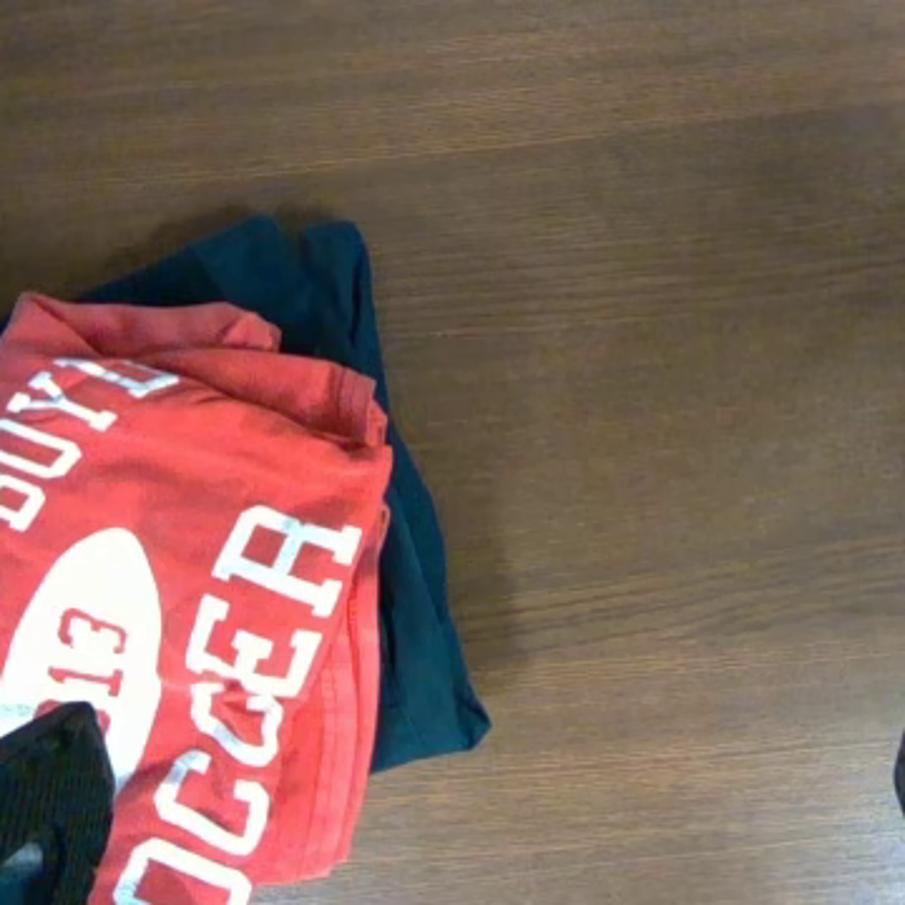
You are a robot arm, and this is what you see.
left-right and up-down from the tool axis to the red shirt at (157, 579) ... 14.1cm left and 11.6cm down
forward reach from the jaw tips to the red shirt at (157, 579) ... 19.8cm
